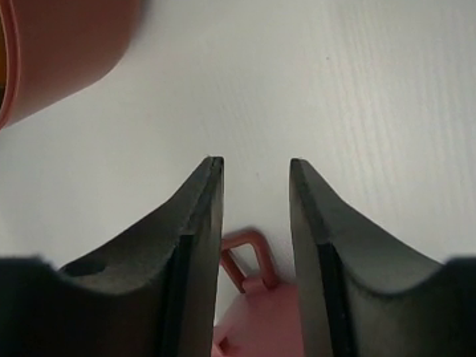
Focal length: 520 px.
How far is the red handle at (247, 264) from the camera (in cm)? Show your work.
True span ≈ 3.6 cm
Edges: (237, 234), (256, 290)
Span in pixels = sqrt((256 - 237)^2 + (290 - 234)^2) = 59 px
Distance from the camera = focal length * true span / span in pixels = 520 * 3.6 / 59 = 31.7 cm
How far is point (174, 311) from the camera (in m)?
0.069
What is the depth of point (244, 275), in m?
0.334
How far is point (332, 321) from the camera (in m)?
0.068
